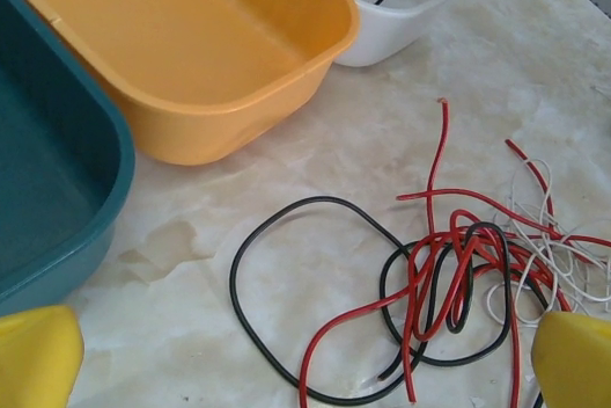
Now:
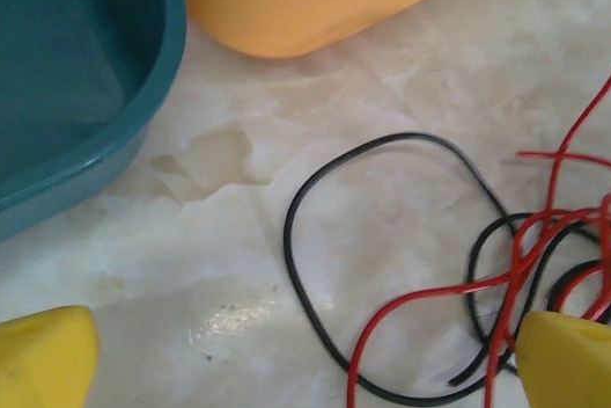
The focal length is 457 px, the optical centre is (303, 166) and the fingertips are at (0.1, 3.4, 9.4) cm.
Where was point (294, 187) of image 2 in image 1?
[232, 255]
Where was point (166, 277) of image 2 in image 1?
[142, 342]
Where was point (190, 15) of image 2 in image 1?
[136, 145]
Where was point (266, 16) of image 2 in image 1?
[189, 136]
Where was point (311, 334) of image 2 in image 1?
[266, 364]
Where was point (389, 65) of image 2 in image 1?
[291, 154]
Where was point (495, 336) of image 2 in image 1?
[405, 336]
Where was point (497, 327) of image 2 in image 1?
[406, 329]
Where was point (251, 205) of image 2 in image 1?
[202, 275]
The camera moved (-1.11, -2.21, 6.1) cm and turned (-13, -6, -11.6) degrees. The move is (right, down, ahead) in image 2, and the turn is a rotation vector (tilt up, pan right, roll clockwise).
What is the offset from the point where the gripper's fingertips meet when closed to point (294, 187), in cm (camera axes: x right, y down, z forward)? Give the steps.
Match in image 1: (232, 255)
Lens distortion: small
With the camera's turn undone = (232, 255) rotated by (13, 6, 11.6) degrees = (275, 140)
Shift in y = 140 - 187 = -47 px
Pixels from centre = 140 - 166 = -26 px
Depth = (focal length * move down - pixels from centre * move ahead) / shift = (457 * (-2.21) - (-26) * 6.1) / (-47) = (-1009.97 - (-158.6)) / (-47) = -851.37 / (-47) = 18.1 cm
Right of the camera = (x - centre x) * depth / focal length = (294 - 303) * 18.1 / 457 = -0.4 cm
Down from the camera = (y - centre y) * depth / focal length = (187 - 166) * 18.1 / 457 = 0.8 cm
From the fingertips = (right, down, depth) - fingertips = (-0.4, 0.8, 18.1) - (0.1, 3.4, 9.4) = (-0.5, -2.6, 8.7) cm
Would closing now pinch that exact spot? no
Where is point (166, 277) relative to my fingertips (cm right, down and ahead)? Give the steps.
Match in image 1: (142, 342)
Lens distortion: small
With the camera's turn undone = (142, 342) rotated by (13, 6, 11.6) degrees = (181, 200)
Shift in y = 200 - 277 = -77 px
Pixels from centre = 200 - 166 = 34 px
Depth = (focal length * move down - pixels from centre * move ahead) / shift = (457 * (-2.21) - 34 * 6.1) / (-77) = (-1009.97 - 207.4) / (-77) = -1217.37 / (-77) = 15.8 cm
Right of the camera = (x - centre x) * depth / focal length = (166 - 303) * 15.8 / 457 = -4.7 cm
Down from the camera = (y - centre y) * depth / focal length = (277 - 166) * 15.8 / 457 = 3.8 cm
From the fingertips = (right, down, depth) - fingertips = (-4.7, 3.8, 15.8) - (0.1, 3.4, 9.4) = (-4.8, 0.4, 6.4) cm
Would closing now pinch that exact spot? no
